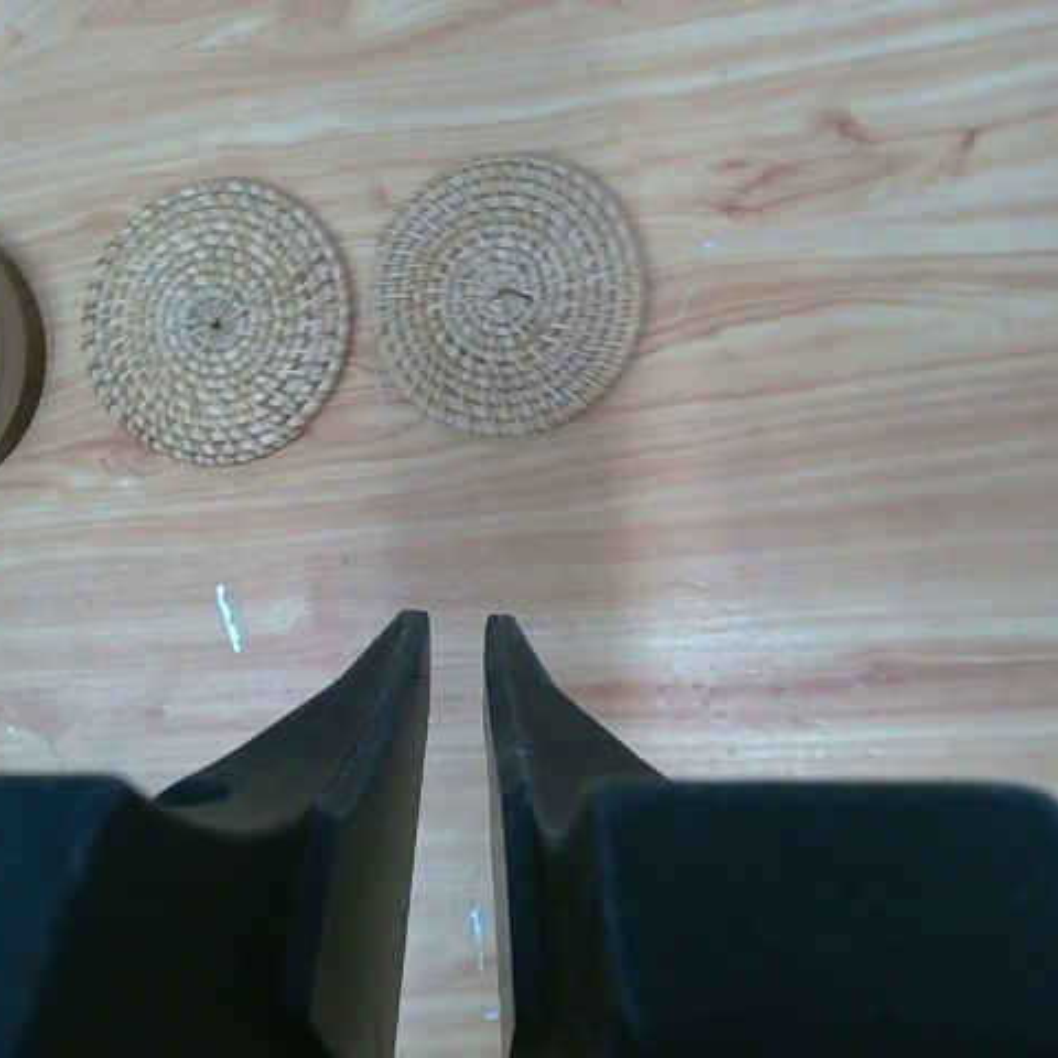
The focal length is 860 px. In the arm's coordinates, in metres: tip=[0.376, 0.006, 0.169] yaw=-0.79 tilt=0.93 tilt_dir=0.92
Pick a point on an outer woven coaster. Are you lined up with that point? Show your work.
Outer woven coaster: at (510, 289)
Where the gripper would land if lowered vertically: (551, 600)
Error right in the image ≈ -0.013 m
Error up in the image ≈ 0.107 m
Image right, in the arm's axes = (cos(yaw), sin(yaw)) = (cos(-0.79), sin(-0.79)) = (0.704, -0.710)
Image up, in the arm's axes = (-sin(yaw), cos(yaw)) = (0.710, 0.704)
Move = error right * image right + error up * image up = -0.013 * (0.704, -0.710) + 0.107 * (0.710, 0.704) = (0.067, 0.085) m
Goal = tip + move = (0.376, 0.006) + (0.067, 0.085) = (0.443, 0.091) m
Length of the move = sqrt(0.067^2 + 0.085^2) = 0.108 m
Lined up (within 0.02 m)? 0.108 >= 0.02, so no
